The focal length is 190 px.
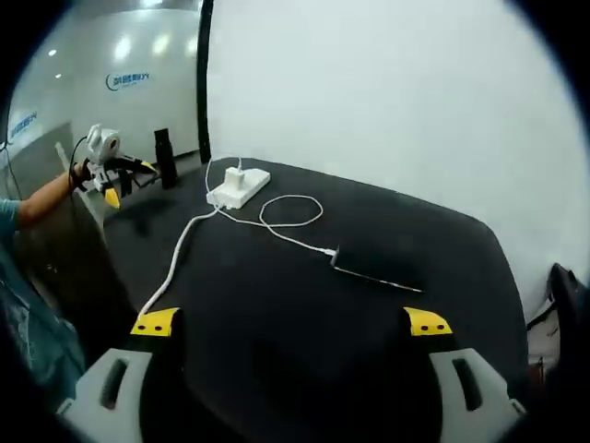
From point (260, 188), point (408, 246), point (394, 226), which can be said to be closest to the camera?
point (408, 246)

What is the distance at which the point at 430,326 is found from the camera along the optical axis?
73 mm

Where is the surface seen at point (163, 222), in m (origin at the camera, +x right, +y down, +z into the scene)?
(-0.316, 0.004, 0.396)

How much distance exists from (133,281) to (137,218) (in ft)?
0.848

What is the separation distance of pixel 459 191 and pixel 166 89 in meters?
1.358

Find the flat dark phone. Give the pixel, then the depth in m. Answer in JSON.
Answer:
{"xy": [373, 268], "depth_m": 0.287}

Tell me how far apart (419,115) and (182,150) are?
1.119 m

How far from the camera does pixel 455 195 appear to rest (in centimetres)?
46.6

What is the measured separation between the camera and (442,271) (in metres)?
0.270

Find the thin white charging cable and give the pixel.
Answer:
[290,221]

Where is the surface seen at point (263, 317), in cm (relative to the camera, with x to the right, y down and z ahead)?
(-3.8, 11.9, 21.7)

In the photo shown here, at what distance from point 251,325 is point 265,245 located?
159 millimetres

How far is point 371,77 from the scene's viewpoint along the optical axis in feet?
1.506

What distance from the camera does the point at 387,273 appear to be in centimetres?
27.6

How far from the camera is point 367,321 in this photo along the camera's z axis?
210 millimetres

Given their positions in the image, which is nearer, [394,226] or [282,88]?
[394,226]

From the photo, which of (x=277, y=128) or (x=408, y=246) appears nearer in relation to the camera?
(x=408, y=246)

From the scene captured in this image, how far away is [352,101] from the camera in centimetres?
53.3

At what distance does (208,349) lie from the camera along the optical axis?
0.562 feet
